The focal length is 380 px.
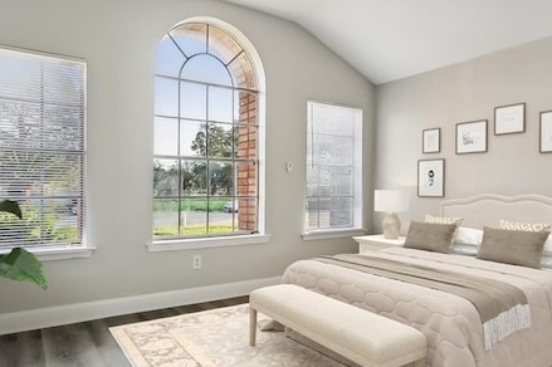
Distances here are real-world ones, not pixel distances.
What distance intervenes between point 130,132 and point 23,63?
105 centimetres

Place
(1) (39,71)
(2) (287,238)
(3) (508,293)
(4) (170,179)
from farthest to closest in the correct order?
(2) (287,238) → (4) (170,179) → (1) (39,71) → (3) (508,293)

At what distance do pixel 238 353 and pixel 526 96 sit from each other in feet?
12.3

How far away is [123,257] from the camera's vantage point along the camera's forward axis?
3514 mm

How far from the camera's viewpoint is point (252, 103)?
15.2 ft

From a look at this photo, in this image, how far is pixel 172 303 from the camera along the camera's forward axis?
150 inches

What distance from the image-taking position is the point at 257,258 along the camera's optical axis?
449 centimetres

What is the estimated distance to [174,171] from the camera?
3.99 meters

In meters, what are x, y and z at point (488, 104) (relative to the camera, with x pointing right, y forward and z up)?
(2.26, 4.49, 0.84)

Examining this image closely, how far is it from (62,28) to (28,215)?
5.50 ft

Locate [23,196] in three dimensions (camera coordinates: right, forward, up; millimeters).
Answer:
(-2181, 3061, -113)

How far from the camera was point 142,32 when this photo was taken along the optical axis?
3.68 metres

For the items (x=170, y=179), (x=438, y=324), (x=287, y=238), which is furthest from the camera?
(x=287, y=238)

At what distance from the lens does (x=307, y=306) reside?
253 centimetres

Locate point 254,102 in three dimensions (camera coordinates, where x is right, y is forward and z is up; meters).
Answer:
(-0.28, 4.63, 0.97)

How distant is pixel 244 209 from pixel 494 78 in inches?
120

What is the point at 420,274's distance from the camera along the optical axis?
9.61 ft

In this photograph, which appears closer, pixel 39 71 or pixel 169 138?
pixel 39 71

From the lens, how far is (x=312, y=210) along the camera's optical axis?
5.13 m

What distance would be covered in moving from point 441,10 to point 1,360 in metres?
4.92

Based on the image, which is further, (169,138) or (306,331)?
(169,138)

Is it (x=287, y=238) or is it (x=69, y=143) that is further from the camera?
(x=287, y=238)

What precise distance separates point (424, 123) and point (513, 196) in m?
1.36
